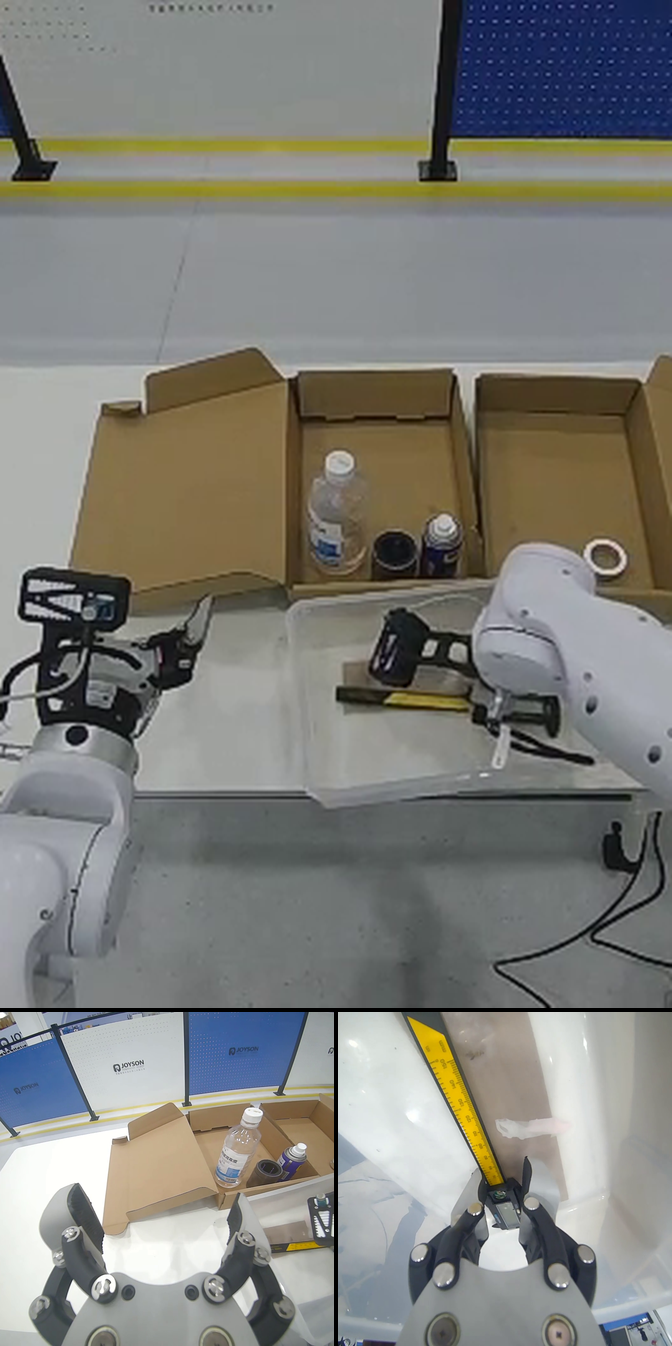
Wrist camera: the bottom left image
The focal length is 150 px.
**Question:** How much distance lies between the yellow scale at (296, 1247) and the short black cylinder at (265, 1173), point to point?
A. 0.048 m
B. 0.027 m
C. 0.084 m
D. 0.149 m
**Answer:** D. 0.149 m

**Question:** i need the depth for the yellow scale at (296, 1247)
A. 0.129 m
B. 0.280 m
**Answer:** B. 0.280 m

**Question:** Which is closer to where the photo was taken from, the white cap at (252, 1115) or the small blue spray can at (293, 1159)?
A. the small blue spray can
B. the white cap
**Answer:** B. the white cap

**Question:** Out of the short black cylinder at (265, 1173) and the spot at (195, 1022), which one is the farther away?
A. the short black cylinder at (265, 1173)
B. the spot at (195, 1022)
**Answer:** B. the spot at (195, 1022)

